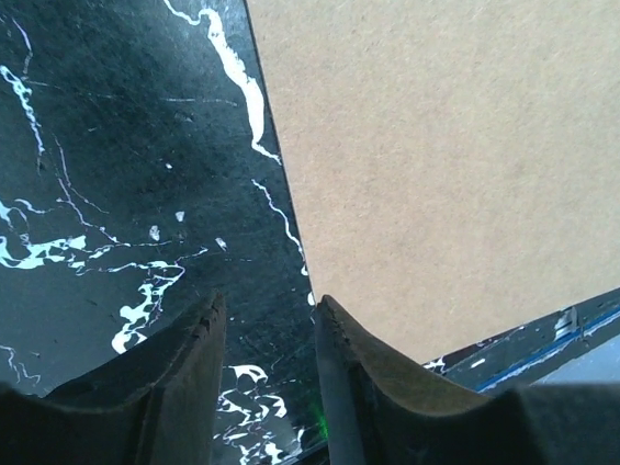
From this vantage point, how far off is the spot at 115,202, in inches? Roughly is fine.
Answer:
6 in
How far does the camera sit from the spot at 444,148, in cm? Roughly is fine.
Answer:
21 cm
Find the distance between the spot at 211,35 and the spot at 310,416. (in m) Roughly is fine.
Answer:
0.27 m
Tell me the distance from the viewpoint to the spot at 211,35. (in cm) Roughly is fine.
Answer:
14 cm
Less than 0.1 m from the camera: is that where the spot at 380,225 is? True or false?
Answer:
False
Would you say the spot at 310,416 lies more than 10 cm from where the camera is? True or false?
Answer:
True
